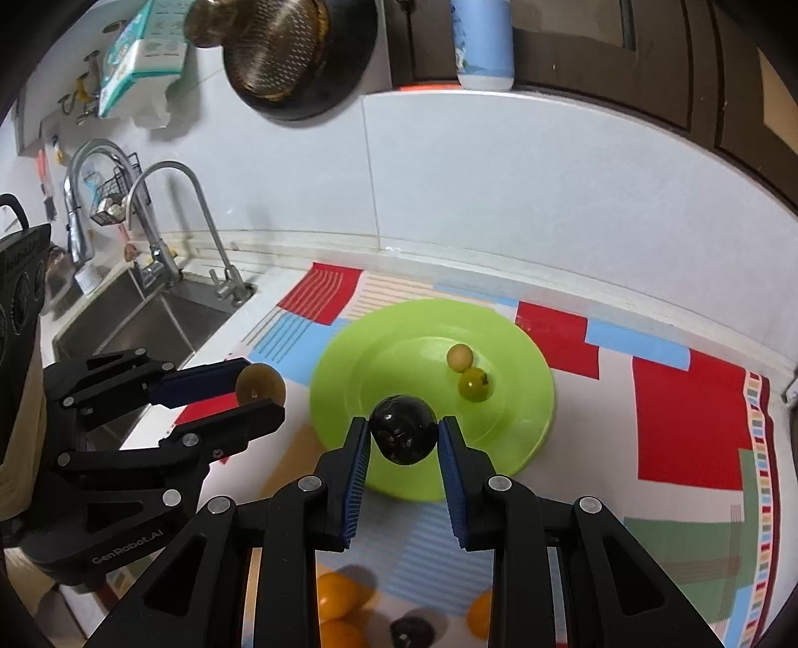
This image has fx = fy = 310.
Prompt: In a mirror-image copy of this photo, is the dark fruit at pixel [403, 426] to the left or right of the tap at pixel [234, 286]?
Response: Left

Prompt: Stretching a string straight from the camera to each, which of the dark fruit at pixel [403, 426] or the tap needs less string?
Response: The dark fruit

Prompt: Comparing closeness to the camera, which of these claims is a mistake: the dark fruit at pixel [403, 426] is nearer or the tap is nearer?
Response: The tap is nearer

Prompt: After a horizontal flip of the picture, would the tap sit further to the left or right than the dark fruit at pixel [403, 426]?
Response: Right

